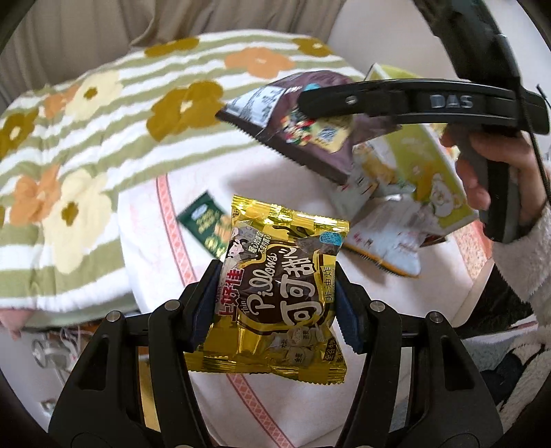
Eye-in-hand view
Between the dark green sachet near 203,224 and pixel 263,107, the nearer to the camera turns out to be pixel 263,107.
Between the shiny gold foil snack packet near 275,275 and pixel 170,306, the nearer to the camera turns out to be pixel 170,306.
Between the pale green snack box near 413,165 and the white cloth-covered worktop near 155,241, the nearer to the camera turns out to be the white cloth-covered worktop.
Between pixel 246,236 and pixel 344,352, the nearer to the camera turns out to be pixel 246,236.
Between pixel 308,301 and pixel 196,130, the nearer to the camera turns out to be pixel 308,301.
